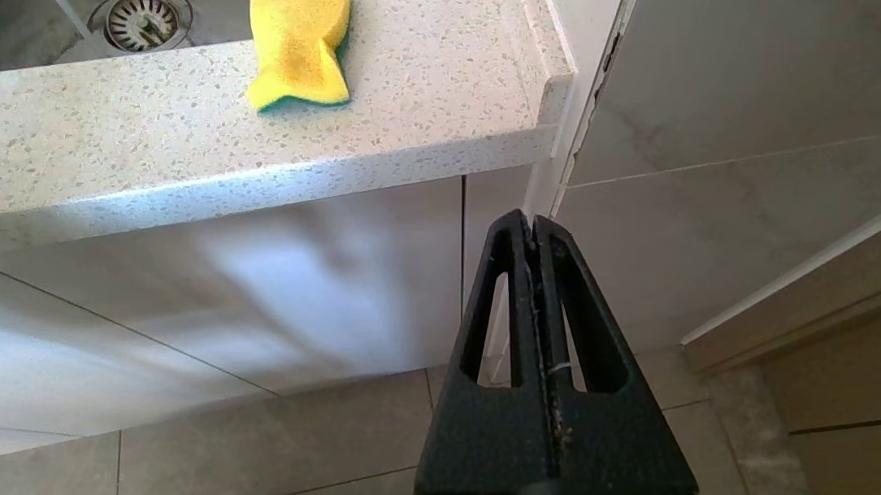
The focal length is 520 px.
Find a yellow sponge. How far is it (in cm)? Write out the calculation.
Location: (298, 5)
Edges: (254, 42), (339, 43)
Size in pixels = sqrt((339 - 254)^2 + (43 - 42)^2) = 85 px
Real size: about 5.1 cm
Depth = focal length * real size / size in pixels = 520 * 5.1 / 85 = 31.2 cm
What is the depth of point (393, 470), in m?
1.103
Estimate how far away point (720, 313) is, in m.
0.998
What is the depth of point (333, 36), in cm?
32.5
